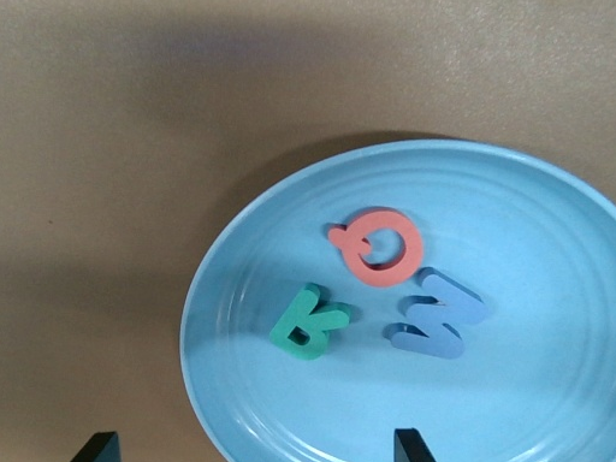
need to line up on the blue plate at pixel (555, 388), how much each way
5.1in right, then 0.0in up
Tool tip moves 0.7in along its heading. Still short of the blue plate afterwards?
yes
